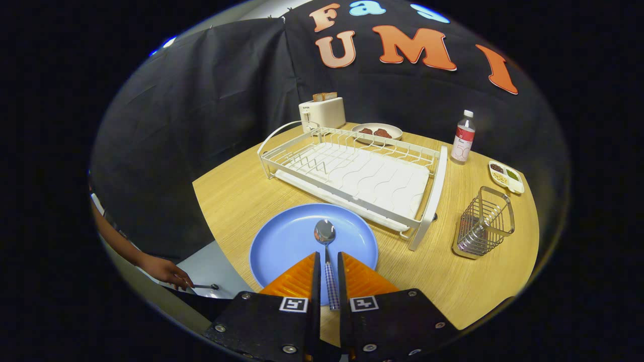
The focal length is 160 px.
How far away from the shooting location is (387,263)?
21.0 centimetres

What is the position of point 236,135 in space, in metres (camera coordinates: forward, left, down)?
(0.872, 0.561, -0.373)

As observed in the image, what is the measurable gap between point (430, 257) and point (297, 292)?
0.729 ft

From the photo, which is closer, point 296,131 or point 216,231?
point 216,231

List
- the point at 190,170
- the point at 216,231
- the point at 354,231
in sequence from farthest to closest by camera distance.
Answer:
the point at 190,170 → the point at 216,231 → the point at 354,231

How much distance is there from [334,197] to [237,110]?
0.933 m

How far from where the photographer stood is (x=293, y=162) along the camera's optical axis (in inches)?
18.03

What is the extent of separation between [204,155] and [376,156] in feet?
3.142

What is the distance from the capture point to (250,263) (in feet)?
0.646

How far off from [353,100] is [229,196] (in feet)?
2.571

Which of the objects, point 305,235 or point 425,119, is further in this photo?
point 425,119

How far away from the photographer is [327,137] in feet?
1.988

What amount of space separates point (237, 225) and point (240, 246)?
61mm

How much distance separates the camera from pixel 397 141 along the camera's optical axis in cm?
36.9

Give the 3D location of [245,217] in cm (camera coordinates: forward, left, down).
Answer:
(31.7, 17.4, 7.4)

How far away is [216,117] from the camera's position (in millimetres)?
730

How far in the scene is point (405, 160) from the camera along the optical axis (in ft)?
1.390

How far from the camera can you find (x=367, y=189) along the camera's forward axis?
1.095 ft

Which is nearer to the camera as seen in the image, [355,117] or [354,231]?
[354,231]

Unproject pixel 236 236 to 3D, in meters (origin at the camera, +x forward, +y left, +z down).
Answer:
(0.280, 0.180, 0.110)

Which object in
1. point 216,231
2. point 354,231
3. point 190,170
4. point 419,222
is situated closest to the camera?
point 419,222

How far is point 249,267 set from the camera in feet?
0.729

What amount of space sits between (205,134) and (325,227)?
96.5cm
